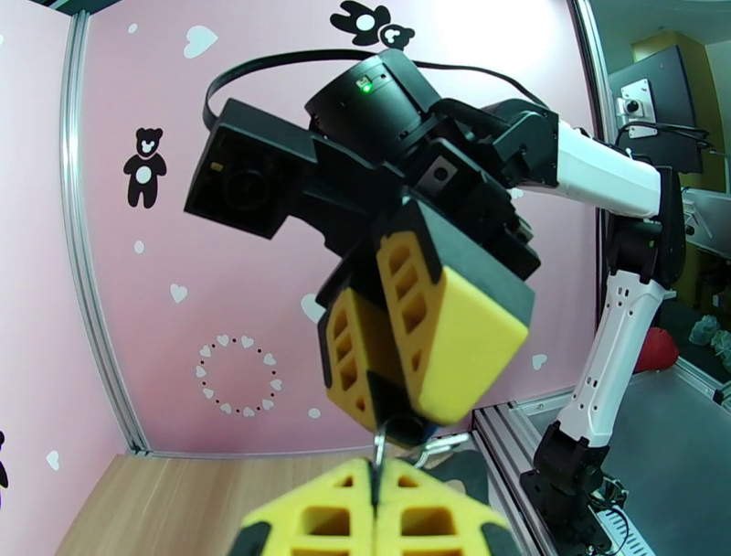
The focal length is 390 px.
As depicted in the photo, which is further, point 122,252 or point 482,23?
point 122,252

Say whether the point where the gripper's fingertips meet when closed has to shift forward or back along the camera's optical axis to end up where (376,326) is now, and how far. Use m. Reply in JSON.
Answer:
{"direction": "forward", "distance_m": 0.052}

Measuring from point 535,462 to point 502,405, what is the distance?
0.314 m

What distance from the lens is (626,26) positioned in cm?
225.9

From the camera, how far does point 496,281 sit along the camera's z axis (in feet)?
0.386

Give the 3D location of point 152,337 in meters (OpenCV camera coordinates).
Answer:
(-0.426, 0.097, 0.634)

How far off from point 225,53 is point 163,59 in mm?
132

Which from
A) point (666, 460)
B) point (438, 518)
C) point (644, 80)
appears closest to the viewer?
point (438, 518)

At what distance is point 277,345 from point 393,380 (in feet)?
1.854

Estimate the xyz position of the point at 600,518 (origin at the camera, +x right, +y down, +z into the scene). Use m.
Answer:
(0.310, 0.317, 0.372)

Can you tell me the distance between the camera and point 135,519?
1.394 ft

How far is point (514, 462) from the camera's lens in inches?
21.61

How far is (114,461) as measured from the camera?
1.862ft

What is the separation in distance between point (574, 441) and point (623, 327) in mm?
143

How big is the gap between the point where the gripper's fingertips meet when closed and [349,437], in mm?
668

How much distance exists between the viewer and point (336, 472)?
81 mm

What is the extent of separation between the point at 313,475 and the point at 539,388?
48.5cm

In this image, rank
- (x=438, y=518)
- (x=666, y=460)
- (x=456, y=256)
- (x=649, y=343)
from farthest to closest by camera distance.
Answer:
1. (x=649, y=343)
2. (x=666, y=460)
3. (x=456, y=256)
4. (x=438, y=518)

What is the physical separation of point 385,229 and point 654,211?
12.90 inches

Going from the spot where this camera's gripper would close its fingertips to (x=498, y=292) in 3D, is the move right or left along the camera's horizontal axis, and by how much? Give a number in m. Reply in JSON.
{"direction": "right", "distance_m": 0.035}

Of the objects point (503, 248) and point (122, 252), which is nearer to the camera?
point (503, 248)

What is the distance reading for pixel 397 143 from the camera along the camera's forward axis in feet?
0.638

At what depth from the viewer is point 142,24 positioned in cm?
49.5

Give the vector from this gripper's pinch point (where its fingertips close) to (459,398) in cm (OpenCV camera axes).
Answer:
(2.0, -1.9, 0.7)

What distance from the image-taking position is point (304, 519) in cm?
6.7

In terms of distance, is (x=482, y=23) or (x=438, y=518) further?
(x=482, y=23)

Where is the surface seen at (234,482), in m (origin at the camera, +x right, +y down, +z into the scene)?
(-0.235, 0.327, 0.547)
